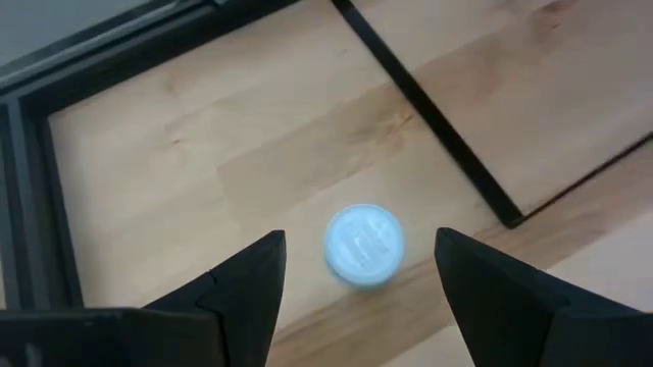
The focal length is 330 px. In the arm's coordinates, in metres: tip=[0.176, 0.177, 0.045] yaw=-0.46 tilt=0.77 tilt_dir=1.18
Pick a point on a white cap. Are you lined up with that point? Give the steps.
White cap: pixel (363, 245)
Spot straight below the gripper: (360, 244)
Gap right in the image ≈ 0.000 m
Gap up in the image ≈ -0.001 m
Image right, in the arm's axes = (cos(yaw), sin(yaw)) = (cos(-0.46), sin(-0.46)) = (0.896, -0.444)
Image up, in the arm's axes = (-sin(yaw), cos(yaw)) = (0.444, 0.896)
Move = gap right × image right + gap up × image up = 0.000 × (0.896, -0.444) + (-0.001) × (0.444, 0.896) = (0.000, -0.001) m
Target = tip + move = (0.176, 0.177) + (0.000, -0.001) = (0.176, 0.176) m
Length of the move = √(0.000² + (-0.001)²) = 0.001 m
Lined up (within 0.02 m)? 0.001 < 0.02, so yes
